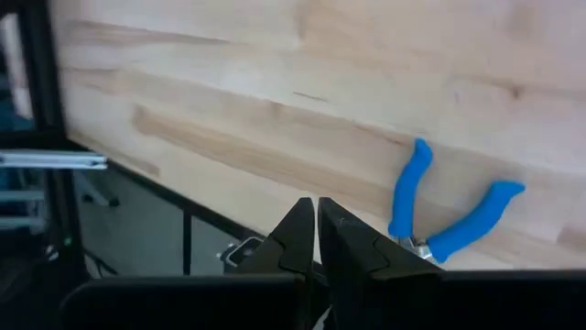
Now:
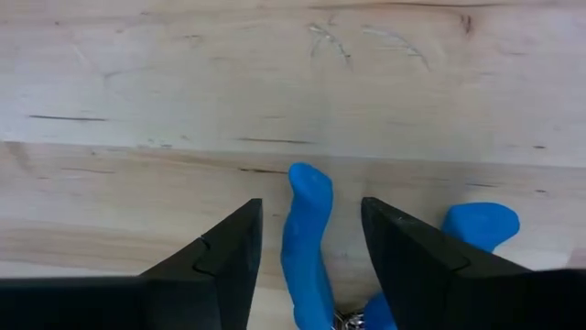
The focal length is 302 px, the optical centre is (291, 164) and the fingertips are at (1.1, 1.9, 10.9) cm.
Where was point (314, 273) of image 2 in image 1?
[409, 204]
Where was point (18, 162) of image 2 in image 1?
[274, 113]
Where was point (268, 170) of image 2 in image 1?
[402, 142]
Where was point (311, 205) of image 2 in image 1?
[421, 161]
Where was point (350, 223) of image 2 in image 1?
[438, 183]
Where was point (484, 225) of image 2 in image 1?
[507, 188]
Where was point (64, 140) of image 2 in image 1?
[304, 107]
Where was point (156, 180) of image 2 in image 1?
[340, 136]
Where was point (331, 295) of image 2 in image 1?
[412, 224]
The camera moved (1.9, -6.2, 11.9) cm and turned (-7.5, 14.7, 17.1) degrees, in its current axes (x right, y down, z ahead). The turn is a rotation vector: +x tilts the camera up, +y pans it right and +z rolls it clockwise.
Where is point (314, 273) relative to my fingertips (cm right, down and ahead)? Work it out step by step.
Match in image 1: (409, 204)
Lens distortion: small
Corrected for the turn = (409, 204) rotated by (7.5, -14.7, -17.1) degrees = (327, 140)
Shift in y = 140 - 273 = -133 px
Pixels from centre = 140 - 164 = -24 px
Depth = (focal length × move down - pixels from centre × move ahead) / shift = (302 × (-6.2) - (-24) × 11.9) / (-133) = (-1872.4 - (-285.6)) / (-133) = -1586.8 / (-133) = 11.9 cm
Right of the camera = (x - centre x) × depth / focal length = (314 - 291) × 11.9 / 302 = 0.9 cm
Down from the camera = (y - centre y) × depth / focal length = (273 - 164) × 11.9 / 302 = 4.3 cm
From the fingertips = (right, down, depth) - fingertips = (0.9, 4.3, 11.9) - (1.1, 1.9, 10.9) = (-0.2, 2.4, 1.0) cm
Between the fingers? no
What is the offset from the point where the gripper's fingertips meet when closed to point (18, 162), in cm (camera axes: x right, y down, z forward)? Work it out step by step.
Match in image 1: (274, 113)
Lens distortion: small
Corrected for the turn = (274, 113) rotated by (7.5, -14.7, -17.1) degrees = (170, 88)
Shift in x = 170 - 18 = 152 px
Pixels from centre = 170 - 291 = -121 px
Depth = (focal length × move right - pixels from centre × move ahead) / shift = (302 × 1.9 - (-121) × 11.9) / 152 = (573.8 - (-1439.9)) / 152 = 2013.7 / 152 = 13.2 cm
Right of the camera ≈ -12.1 cm
Down from the camera ≈ -0.1 cm
From the fingertips = (right, down, depth) - fingertips = (-12.1, -0.1, 13.2) - (1.1, 1.9, 10.9) = (-13.2, -2.0, 2.3) cm
Between the fingers? no
